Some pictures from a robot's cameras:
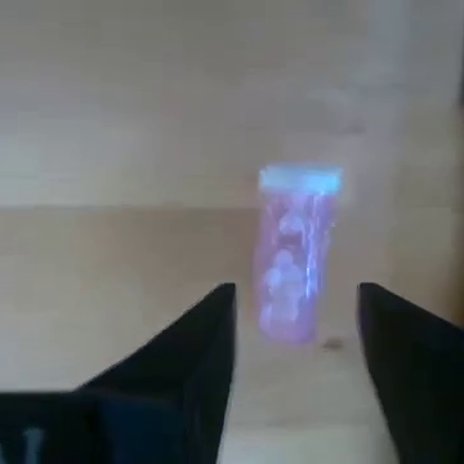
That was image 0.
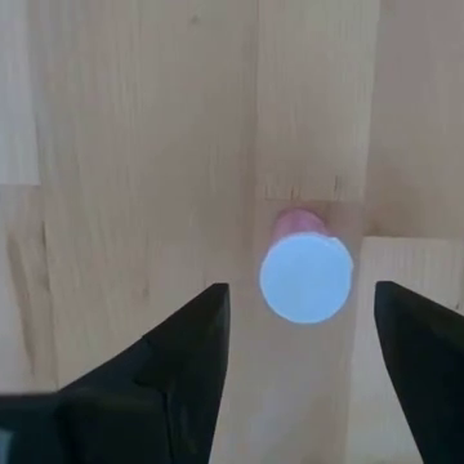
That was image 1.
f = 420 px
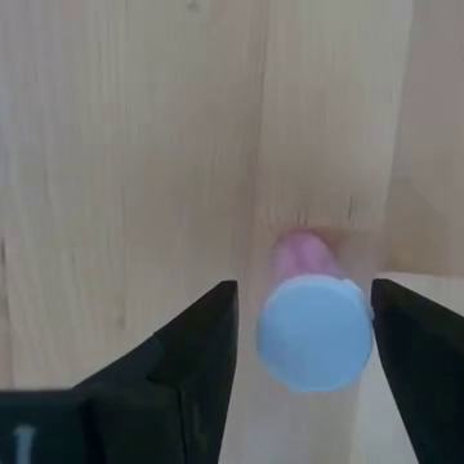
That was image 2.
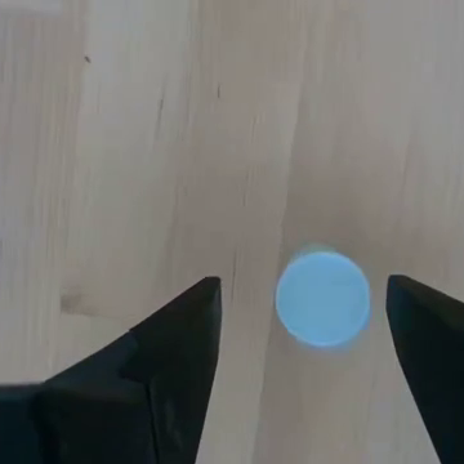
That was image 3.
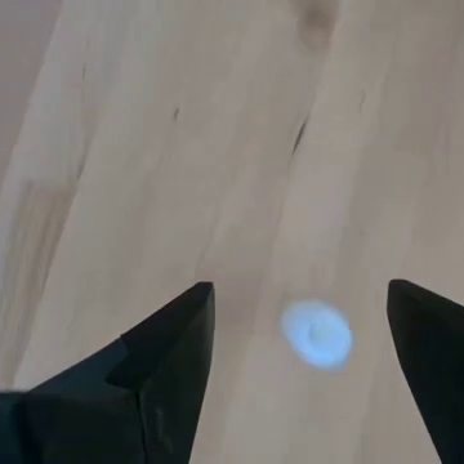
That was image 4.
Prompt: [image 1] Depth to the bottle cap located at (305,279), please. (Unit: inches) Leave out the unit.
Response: 4.8

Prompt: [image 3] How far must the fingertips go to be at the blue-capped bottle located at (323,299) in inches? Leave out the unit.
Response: 0.3

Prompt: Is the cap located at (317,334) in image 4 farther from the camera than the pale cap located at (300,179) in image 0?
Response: yes

